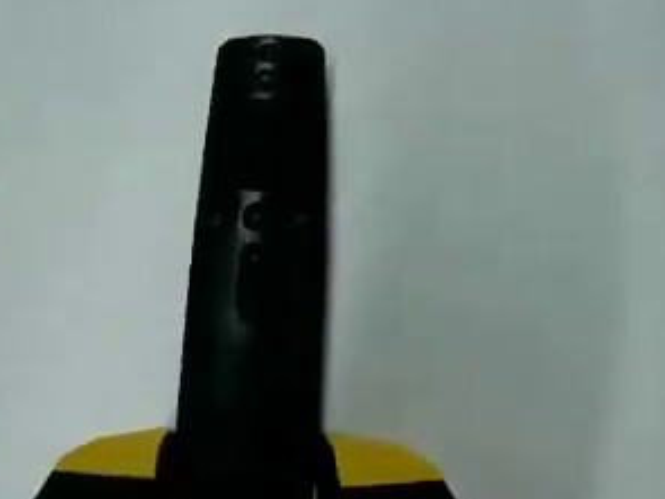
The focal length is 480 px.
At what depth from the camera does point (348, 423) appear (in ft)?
0.451

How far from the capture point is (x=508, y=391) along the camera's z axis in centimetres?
14.6

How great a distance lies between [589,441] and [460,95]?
0.453ft

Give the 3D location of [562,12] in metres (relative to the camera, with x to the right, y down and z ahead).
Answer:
(0.121, -0.113, 0.199)

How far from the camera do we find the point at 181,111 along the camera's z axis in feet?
0.515

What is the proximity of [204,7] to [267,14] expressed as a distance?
0.087 ft

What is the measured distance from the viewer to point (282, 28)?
172 millimetres

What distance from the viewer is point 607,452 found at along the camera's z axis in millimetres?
145

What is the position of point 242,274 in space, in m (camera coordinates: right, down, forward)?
(-0.023, 0.007, 0.121)

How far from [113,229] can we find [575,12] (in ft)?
0.776

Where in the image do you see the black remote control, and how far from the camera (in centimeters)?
(253, 269), 12.1 centimeters

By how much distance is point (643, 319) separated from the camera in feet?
0.526

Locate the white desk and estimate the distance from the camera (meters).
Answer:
(566, 134), 0.177 meters

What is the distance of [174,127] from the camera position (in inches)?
6.10

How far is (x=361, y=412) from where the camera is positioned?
139 millimetres

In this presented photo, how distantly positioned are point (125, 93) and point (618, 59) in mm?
231

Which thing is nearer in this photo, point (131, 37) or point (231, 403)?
point (231, 403)

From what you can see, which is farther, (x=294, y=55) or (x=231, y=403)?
(x=294, y=55)

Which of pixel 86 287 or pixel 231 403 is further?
pixel 86 287
